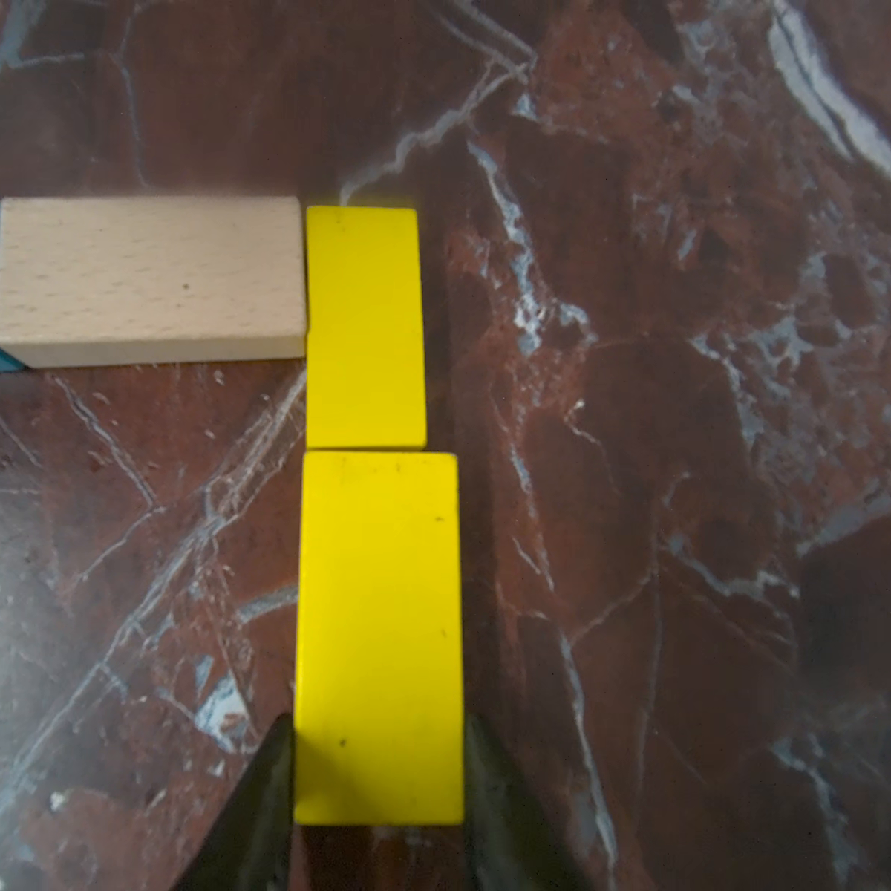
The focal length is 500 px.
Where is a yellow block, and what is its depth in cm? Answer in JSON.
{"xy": [381, 610], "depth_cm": 9.2}
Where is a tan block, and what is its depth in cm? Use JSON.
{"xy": [128, 280], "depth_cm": 9.9}
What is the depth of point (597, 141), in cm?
13.6
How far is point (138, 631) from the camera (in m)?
0.101
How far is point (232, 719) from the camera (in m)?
0.100
